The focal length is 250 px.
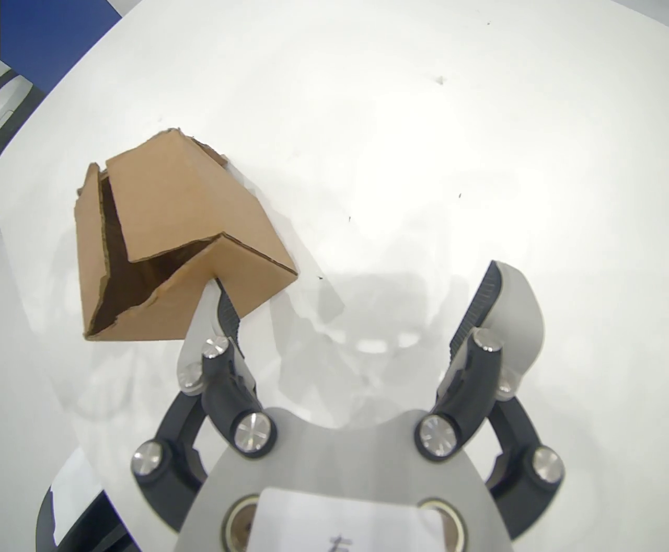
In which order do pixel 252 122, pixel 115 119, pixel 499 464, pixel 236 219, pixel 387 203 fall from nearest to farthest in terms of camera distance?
pixel 499 464 → pixel 236 219 → pixel 387 203 → pixel 252 122 → pixel 115 119

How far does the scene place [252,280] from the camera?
14.2 centimetres

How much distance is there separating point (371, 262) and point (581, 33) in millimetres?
262

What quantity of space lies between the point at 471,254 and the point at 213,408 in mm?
157

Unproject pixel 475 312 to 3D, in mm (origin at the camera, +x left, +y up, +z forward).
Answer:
(-47, -18, 88)

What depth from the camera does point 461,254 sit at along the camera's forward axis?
0.16 metres

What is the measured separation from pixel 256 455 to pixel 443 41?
0.993 feet

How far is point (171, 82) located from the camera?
27.0cm

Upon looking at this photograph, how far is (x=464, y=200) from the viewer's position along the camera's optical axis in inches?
6.68

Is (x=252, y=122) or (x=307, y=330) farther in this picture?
(x=252, y=122)

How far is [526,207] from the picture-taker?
0.16 metres

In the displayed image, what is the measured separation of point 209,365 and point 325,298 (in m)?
0.10

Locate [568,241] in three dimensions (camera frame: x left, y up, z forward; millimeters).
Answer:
(-139, 13, 150)

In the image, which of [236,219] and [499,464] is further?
[236,219]

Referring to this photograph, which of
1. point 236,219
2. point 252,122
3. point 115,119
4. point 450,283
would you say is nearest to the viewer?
point 236,219

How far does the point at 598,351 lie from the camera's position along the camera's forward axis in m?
0.13

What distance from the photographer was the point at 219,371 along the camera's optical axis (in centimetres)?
7.6

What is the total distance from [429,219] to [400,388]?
10.9 cm

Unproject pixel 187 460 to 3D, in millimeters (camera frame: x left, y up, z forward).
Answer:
(44, -56, 66)

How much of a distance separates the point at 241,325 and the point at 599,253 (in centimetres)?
23.2

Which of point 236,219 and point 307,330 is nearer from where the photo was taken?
point 236,219

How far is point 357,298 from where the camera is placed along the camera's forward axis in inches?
6.51

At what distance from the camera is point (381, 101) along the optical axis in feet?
0.67
